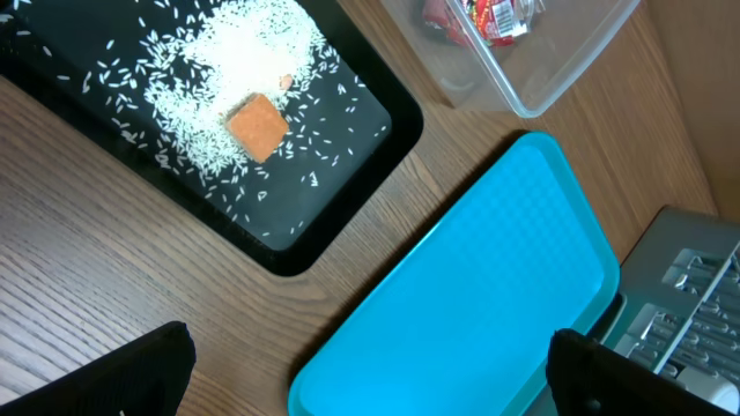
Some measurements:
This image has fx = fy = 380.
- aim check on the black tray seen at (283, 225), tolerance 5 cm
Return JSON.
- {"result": false}
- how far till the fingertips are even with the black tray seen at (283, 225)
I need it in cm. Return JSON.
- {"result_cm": 22.0}
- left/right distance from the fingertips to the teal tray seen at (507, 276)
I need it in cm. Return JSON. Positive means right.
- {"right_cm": 16.4}
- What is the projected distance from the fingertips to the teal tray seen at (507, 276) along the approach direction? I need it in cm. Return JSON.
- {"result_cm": 30.0}
